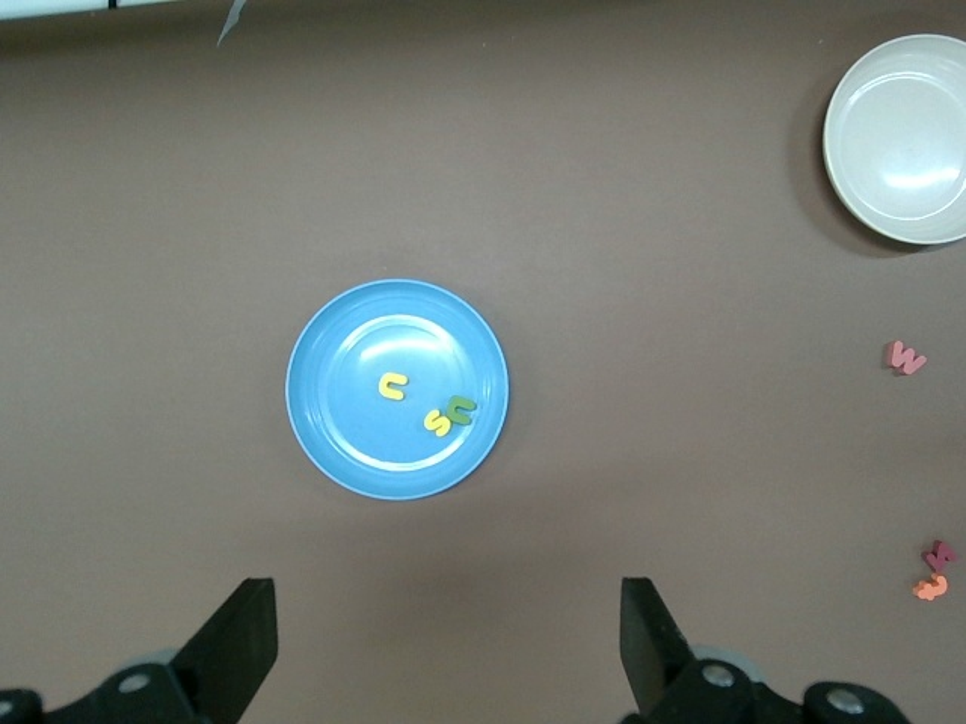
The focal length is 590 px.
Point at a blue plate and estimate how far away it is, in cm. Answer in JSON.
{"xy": [408, 328], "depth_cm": 54.2}
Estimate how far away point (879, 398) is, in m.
0.568
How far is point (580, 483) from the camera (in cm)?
55.3
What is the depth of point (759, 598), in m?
0.562
